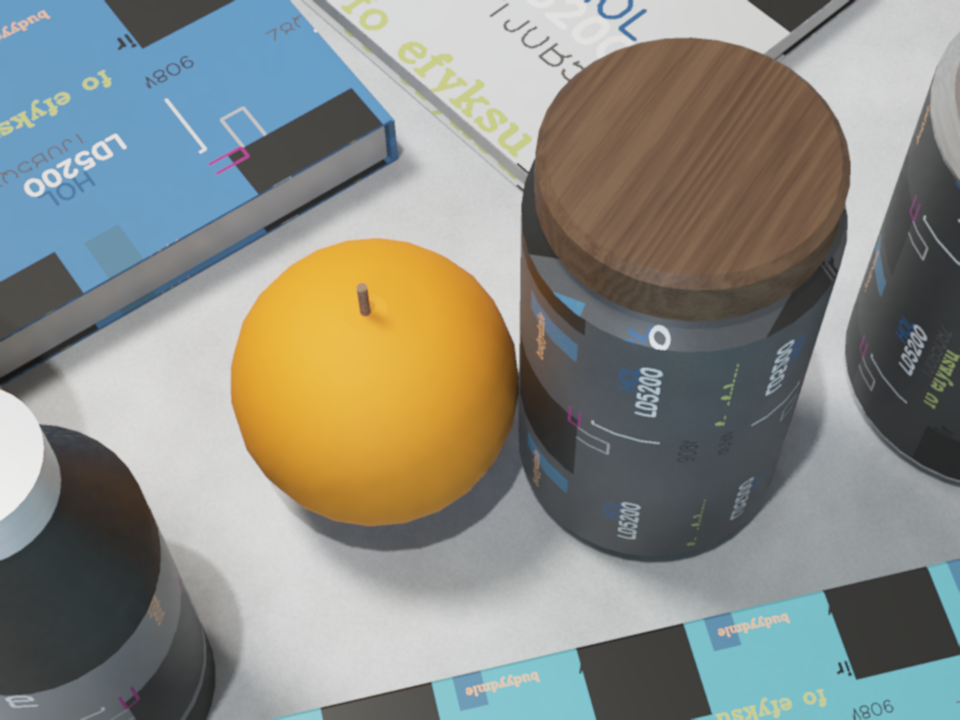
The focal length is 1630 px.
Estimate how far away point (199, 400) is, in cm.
43.2
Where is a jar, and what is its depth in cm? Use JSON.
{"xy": [673, 287], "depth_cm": 30.1}
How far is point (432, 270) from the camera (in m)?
0.38
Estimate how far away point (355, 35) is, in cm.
49.1
